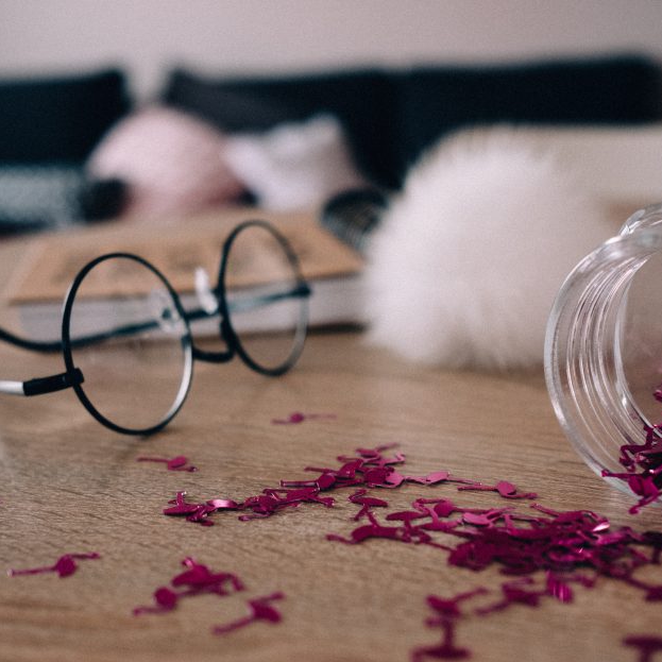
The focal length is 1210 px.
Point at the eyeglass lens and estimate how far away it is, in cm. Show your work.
Pixel: (129, 344)
Endpoints: (112, 257), (147, 428)
Size in the image = sqrt((147 - 112)^2 + (428 - 257)^2) = 175 px
Physical size: about 4.7 cm
Depth = focal length * physical size / size in the image = 1210 * 4.7 / 175 = 32.5 cm
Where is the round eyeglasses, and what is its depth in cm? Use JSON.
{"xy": [155, 327], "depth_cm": 32.6}
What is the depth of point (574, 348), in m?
0.241
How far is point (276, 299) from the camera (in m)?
0.334
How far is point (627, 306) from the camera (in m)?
0.248
